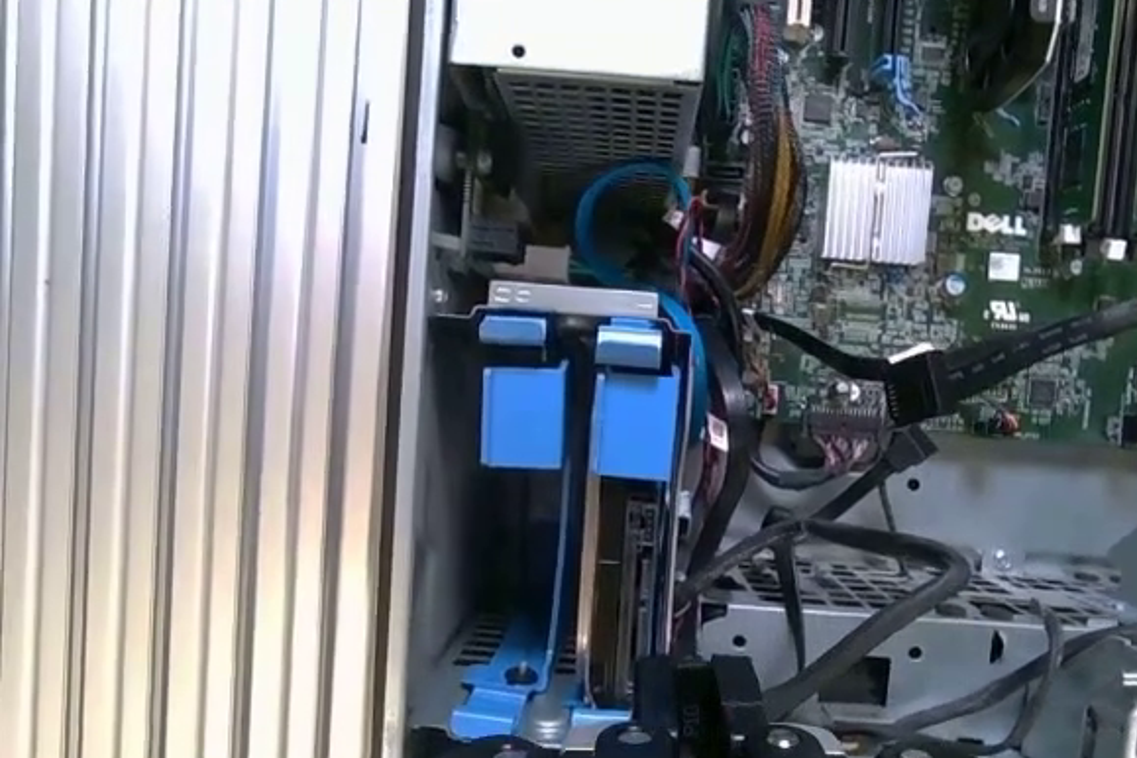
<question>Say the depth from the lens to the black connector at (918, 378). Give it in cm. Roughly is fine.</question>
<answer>Close to 16 cm.</answer>
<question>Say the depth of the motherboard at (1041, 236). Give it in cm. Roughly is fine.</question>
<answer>Close to 33 cm.</answer>
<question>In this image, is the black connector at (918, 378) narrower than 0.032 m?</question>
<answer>Yes</answer>
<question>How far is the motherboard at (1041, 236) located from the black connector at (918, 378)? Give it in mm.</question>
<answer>My estimate is 222 mm.</answer>
